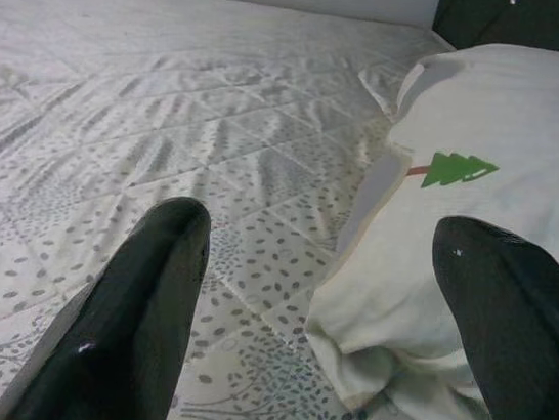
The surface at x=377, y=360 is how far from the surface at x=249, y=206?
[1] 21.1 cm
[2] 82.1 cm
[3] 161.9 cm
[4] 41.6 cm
1
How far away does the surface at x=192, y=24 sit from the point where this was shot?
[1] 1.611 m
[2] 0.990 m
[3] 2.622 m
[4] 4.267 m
2
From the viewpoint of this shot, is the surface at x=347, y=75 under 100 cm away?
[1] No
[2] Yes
2
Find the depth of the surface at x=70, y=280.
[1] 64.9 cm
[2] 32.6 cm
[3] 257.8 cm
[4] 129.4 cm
2
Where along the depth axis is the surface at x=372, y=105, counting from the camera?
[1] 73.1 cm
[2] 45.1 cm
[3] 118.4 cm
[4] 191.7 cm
1
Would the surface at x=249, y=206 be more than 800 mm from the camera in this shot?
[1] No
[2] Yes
1
